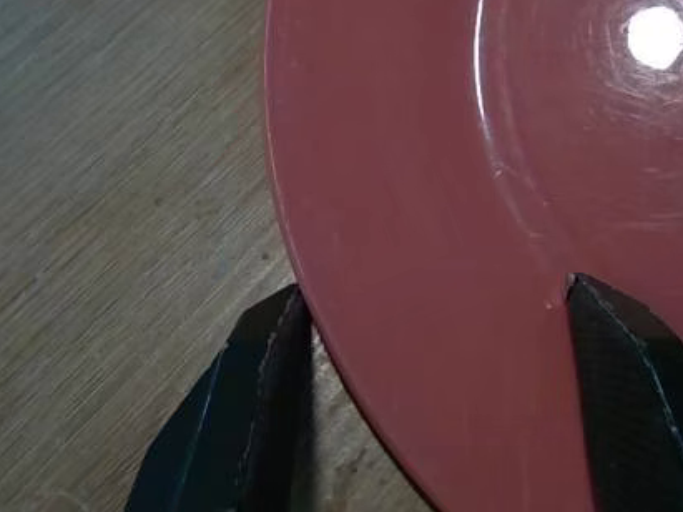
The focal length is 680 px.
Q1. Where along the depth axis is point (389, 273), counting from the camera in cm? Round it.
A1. 10 cm.

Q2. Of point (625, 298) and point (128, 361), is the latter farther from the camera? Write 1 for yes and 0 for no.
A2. 1

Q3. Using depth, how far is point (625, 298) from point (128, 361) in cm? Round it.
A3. 8 cm.

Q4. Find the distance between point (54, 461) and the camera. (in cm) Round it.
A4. 11 cm.

